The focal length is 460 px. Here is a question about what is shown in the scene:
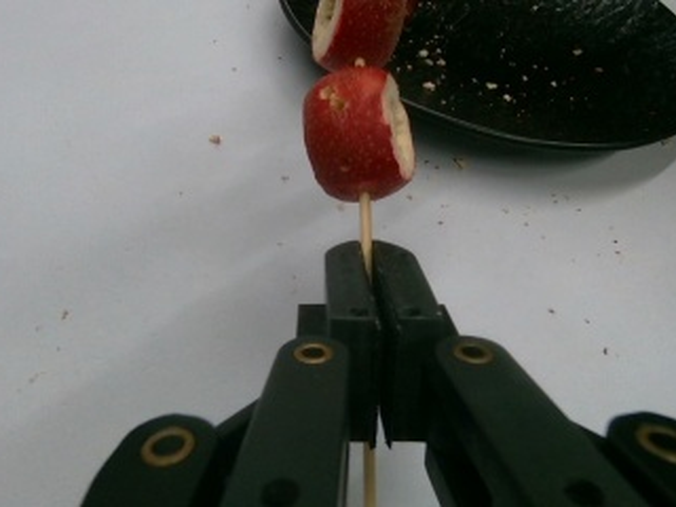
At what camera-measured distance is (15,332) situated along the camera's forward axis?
0.12 m

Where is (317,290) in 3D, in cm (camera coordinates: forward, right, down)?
(14.3, -0.6, 1.2)

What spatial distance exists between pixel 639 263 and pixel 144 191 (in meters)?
0.18

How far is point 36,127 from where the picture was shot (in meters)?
0.17

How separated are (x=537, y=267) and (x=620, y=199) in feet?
0.19

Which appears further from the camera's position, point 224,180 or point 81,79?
point 81,79

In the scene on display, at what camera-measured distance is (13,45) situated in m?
0.19

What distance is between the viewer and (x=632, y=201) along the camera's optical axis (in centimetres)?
18.9

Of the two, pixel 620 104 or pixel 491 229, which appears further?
pixel 620 104

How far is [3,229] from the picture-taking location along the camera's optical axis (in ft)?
0.46

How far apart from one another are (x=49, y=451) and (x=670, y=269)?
20.5 centimetres

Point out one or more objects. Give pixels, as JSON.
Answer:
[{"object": "wooden skewer", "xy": [362, 218]}]

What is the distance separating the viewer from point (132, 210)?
0.15 m

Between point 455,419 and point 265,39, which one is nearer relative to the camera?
point 455,419

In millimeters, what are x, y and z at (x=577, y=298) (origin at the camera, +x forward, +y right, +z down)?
(156, 80, 15)

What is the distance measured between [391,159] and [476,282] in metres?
0.08

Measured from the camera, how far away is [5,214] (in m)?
0.14

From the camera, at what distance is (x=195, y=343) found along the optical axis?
127 millimetres
